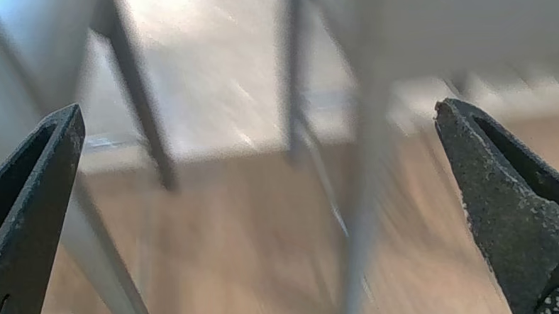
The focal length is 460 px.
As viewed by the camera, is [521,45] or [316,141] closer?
[521,45]

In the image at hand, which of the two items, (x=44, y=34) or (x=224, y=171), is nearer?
(x=44, y=34)

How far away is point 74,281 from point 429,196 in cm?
75.0

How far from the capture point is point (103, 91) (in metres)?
1.247

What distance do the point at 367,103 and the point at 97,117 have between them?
93.4 centimetres

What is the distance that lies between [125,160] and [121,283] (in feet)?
2.049

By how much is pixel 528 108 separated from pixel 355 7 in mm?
947

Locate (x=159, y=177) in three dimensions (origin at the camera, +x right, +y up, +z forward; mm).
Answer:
(-264, -45, 993)

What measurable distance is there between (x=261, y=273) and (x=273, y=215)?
0.134m

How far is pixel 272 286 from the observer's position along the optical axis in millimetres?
889

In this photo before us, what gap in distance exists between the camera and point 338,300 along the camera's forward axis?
86.9 cm

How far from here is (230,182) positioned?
41.38 inches

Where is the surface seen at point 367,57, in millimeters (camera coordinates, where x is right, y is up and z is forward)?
(76, 88, 415)

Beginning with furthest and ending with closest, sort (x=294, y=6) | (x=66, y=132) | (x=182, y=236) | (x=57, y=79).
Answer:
(x=182, y=236) → (x=294, y=6) → (x=57, y=79) → (x=66, y=132)

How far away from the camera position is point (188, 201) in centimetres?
102.2

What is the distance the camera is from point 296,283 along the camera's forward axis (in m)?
0.893

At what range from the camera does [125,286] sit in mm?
538

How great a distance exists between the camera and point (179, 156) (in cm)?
110.9

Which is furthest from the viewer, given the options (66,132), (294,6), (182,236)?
(182,236)

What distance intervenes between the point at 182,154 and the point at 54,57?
2.251 ft

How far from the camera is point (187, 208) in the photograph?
101.0cm

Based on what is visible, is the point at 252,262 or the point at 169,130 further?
the point at 169,130

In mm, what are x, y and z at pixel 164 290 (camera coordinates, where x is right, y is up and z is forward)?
(-225, -258, 887)
